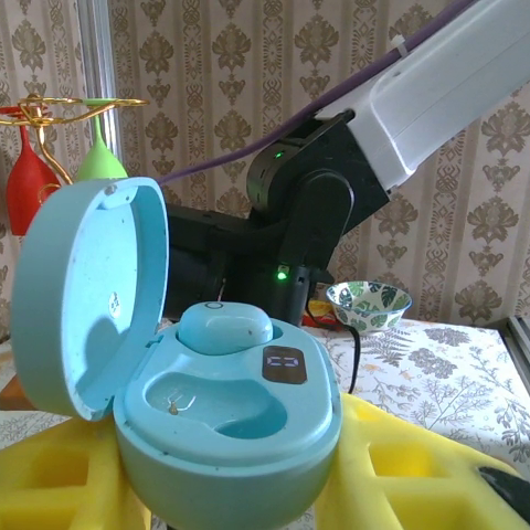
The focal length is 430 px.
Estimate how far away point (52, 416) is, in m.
0.482
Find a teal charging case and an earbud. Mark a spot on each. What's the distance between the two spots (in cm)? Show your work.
Teal charging case: at (223, 400), depth ≈ 7.8 cm
Earbud: at (213, 328), depth ≈ 9.1 cm
Gap in the image plane ≈ 1.1 cm
Depth gap = 9.1 - 7.8 = 1.3 cm
Straight-line distance = √(gap in the image plane² + depth gap²) = √(1.1² + 1.3²) = 1.7 cm
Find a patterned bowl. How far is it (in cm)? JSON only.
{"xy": [350, 297], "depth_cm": 69.8}
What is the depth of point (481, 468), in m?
0.062
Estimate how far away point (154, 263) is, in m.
0.108
